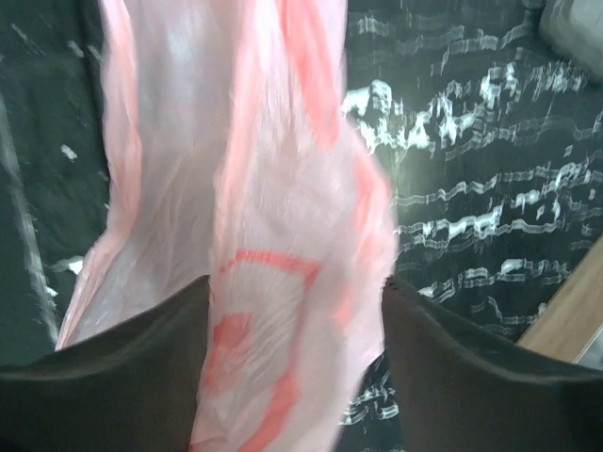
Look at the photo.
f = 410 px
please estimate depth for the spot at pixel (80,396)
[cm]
about 5.9 cm

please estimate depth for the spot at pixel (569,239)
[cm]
about 44.1 cm

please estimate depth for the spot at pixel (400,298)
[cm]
about 12.2 cm

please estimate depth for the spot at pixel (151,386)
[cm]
about 8.6 cm

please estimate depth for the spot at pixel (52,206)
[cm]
about 32.1 cm

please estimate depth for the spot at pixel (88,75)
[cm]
about 31.5 cm

